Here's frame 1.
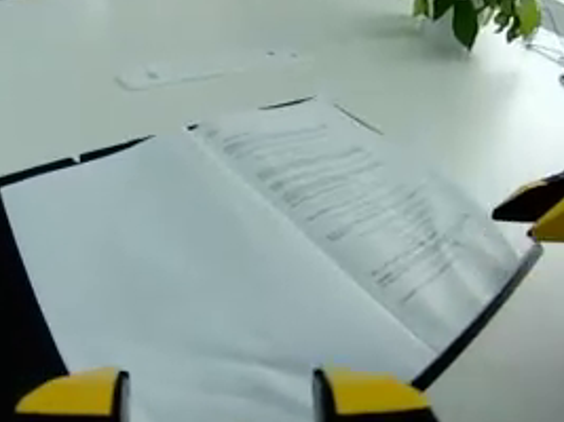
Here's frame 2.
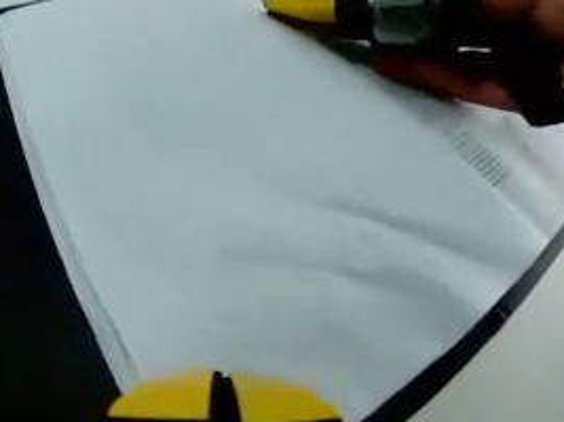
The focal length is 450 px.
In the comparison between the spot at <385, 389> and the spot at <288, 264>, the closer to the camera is the spot at <385, 389>.
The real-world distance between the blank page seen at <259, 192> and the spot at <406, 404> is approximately 9.8 cm.
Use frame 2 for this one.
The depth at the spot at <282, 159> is 19.1 cm.
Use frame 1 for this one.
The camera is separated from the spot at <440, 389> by 24.9 cm.
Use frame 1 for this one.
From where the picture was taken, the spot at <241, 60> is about 60.3 cm away.
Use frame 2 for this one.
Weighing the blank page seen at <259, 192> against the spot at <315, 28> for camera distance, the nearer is the blank page seen at <259, 192>.
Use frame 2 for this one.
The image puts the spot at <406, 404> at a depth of 13.6 cm.
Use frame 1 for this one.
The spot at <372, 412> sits 9.3 cm from the camera.
